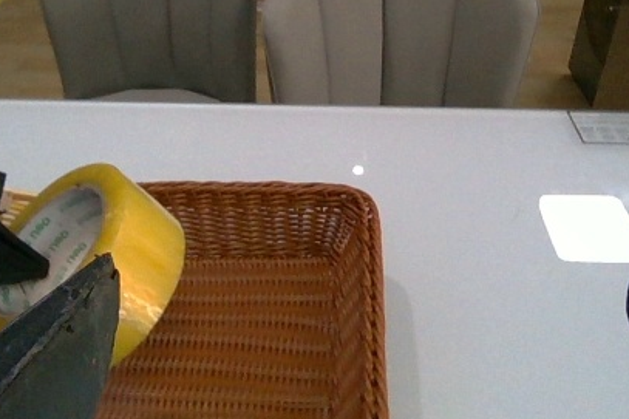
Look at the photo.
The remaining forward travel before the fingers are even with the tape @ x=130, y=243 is 183 mm.
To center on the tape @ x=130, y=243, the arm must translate left.
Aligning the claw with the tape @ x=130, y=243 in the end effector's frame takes 113 mm to the left and 144 mm down.
